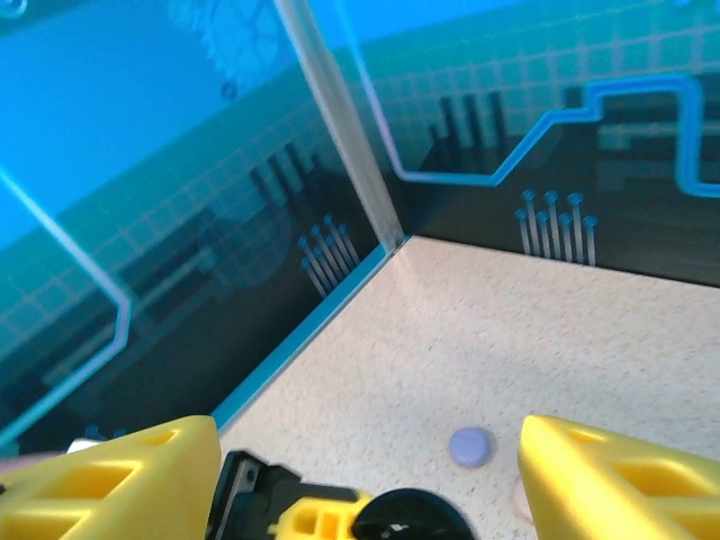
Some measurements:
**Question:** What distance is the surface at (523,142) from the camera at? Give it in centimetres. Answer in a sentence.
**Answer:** It's 65.2 cm away.

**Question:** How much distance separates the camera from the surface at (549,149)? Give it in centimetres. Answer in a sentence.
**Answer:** The surface at (549,149) sits about 63.1 cm away.

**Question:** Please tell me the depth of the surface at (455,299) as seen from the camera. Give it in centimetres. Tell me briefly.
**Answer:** 76.6 cm, roughly.

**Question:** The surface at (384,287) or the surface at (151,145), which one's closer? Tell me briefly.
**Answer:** The surface at (151,145), I think.

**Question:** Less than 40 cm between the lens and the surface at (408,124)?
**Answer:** no

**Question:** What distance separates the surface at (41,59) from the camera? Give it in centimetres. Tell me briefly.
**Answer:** 53.8 cm.

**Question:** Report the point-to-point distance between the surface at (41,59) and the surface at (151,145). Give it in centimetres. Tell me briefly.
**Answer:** Best guess: 15.6 cm.

